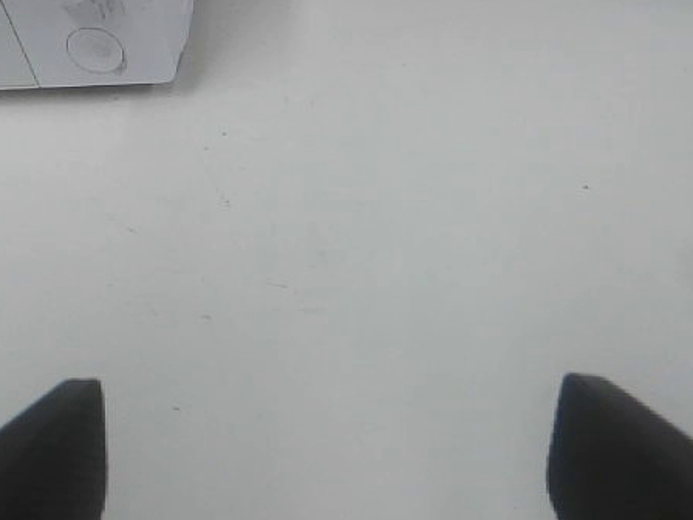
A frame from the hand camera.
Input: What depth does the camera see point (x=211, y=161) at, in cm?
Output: 49.1 cm.
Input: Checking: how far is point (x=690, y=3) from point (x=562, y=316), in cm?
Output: 31.1 cm.
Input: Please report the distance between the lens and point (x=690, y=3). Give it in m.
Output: 0.581 m.
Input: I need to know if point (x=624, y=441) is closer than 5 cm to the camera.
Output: No.
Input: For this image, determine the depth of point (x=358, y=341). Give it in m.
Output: 0.407 m.
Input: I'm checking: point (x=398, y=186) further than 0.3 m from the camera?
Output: Yes.
